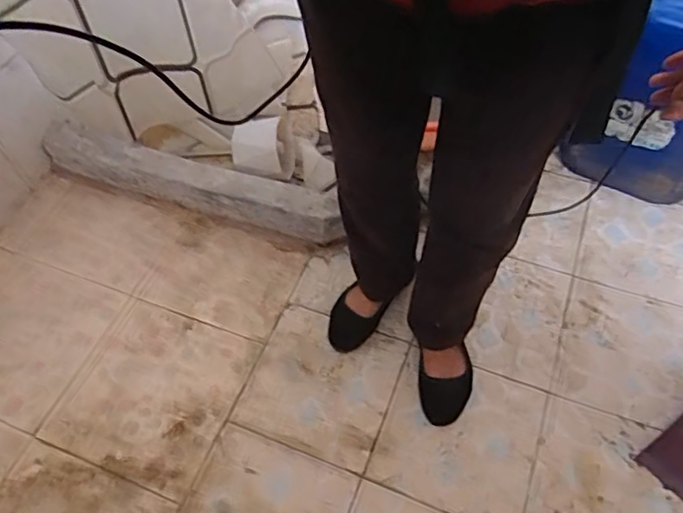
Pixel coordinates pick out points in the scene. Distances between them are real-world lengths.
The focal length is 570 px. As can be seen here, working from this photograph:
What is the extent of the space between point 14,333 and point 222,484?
0.508 m

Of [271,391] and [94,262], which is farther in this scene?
[94,262]

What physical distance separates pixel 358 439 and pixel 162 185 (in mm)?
673

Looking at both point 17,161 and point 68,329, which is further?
point 17,161

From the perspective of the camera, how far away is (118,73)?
108.1 cm

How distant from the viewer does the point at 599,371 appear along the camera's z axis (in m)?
0.987

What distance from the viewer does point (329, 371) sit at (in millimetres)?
1008

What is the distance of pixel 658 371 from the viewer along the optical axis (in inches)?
38.43

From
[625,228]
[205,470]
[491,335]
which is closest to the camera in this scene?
[205,470]

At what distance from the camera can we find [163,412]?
98.4 centimetres

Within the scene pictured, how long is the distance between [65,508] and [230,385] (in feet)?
1.028

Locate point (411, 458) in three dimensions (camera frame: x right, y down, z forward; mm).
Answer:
(114, 330, 922)

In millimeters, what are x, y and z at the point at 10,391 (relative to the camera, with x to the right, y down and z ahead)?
(-588, 240, 1006)

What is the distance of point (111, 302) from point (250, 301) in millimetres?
276

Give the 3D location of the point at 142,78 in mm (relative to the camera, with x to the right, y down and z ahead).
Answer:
(-389, -348, 1105)

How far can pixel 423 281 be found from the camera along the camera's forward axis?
84.6 cm

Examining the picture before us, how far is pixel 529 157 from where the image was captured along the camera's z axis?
0.610 metres

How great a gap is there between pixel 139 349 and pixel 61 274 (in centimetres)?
25.8

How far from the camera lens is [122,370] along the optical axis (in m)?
1.034

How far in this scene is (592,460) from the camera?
0.904 meters

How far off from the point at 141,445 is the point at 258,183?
542mm

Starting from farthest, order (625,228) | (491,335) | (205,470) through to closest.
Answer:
(625,228)
(491,335)
(205,470)
